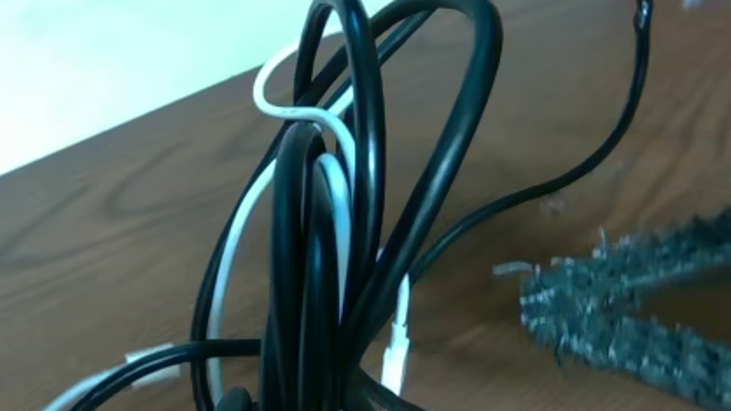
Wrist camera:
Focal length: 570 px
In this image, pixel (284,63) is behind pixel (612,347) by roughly 0.428 meters.
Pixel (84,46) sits 0.442 meters from the camera.
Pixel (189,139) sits 0.480 meters from the camera.
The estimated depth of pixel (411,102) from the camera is 0.509 meters.
